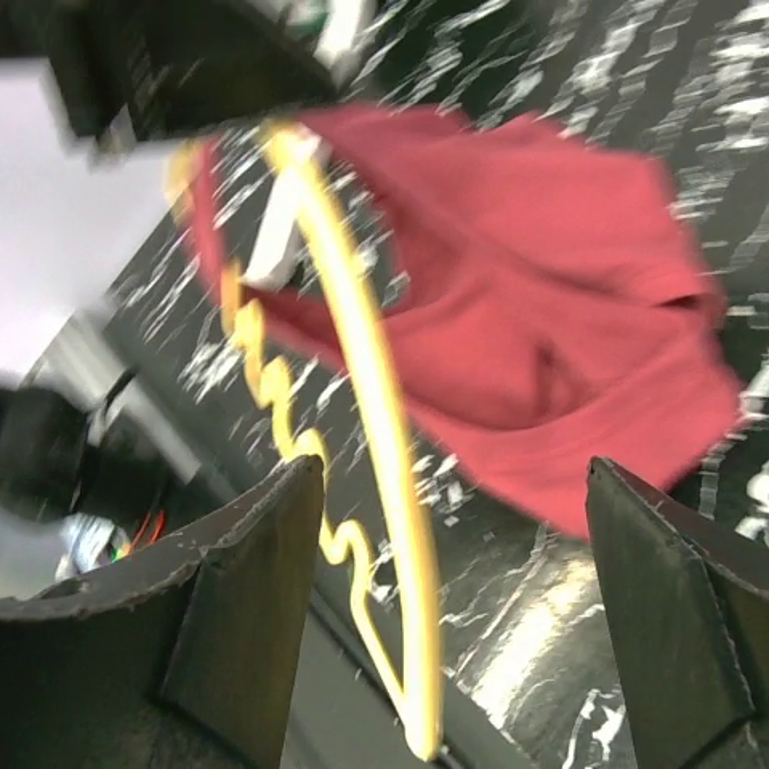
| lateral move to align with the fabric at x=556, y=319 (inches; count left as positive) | -2.3 |
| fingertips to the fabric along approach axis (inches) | 6.9 |
